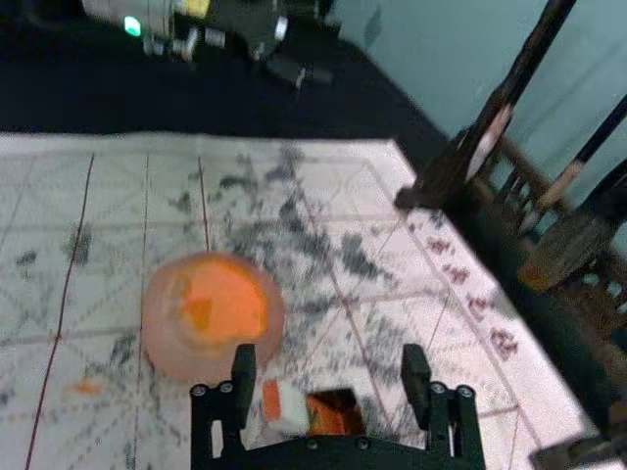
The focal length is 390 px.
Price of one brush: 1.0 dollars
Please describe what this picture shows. A black gripper is held over a white surface marked with lines and dark smudges, with a round orange-centred dish, small blocks and some brushes hanging at the right.
How much extra depth does pixel (x=368, y=120) have over the point at (x=335, y=412)? Reply in plain English. Around 33.5 cm, I think.
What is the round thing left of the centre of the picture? It is a round, shallow pinkish dish or plate with an orange middle.
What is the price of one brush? 1.0 dollars
So how far away from us is the point at (x=289, y=407) in this picture? Reply in plain English. I'd estimate 17.6 cm.
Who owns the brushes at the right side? The photo can't tell me that.
